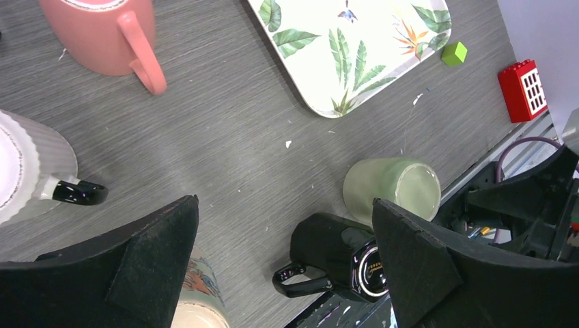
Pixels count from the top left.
**Question:** If you're looking at the pink mug located at (103, 29) in the image and want to look at the pale green mug located at (399, 180) next, which way do you shift your gaze, right or left?
A: right
B: left
**Answer:** A: right

**Question:** Sweeping across the image from its left edge, which of the pale green mug located at (399, 180) or the pink mug located at (103, 29) would the gripper draw level with first?
A: the pale green mug
B: the pink mug
**Answer:** B: the pink mug

**Question:** Reading the image from its top edge downward, does the pale green mug located at (399, 180) come after the pink mug located at (103, 29)?
A: yes
B: no
**Answer:** A: yes

**Question:** In a depth map coloured red for near and blue for far, would the pink mug located at (103, 29) be redder than the pale green mug located at (399, 180)?
A: no
B: yes
**Answer:** B: yes

